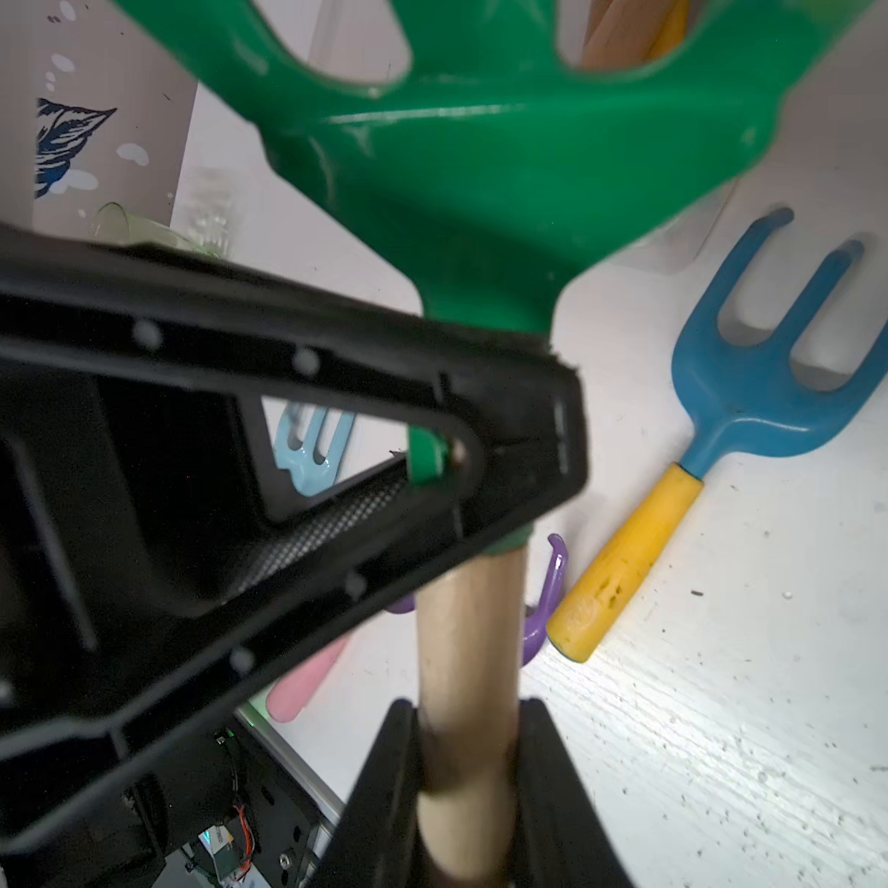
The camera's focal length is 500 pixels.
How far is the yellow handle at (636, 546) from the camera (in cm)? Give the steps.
True span ~ 9.8 cm
Edges: (559, 651), (689, 475)
Span in the image = sqrt((689 - 559)**2 + (651 - 475)**2) = 219 px
Depth = focal length * true span / span in the image = 500 * 9.8 / 219 = 22.4 cm
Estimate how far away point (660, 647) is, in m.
0.242
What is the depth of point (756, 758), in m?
0.220
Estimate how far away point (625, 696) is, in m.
0.249
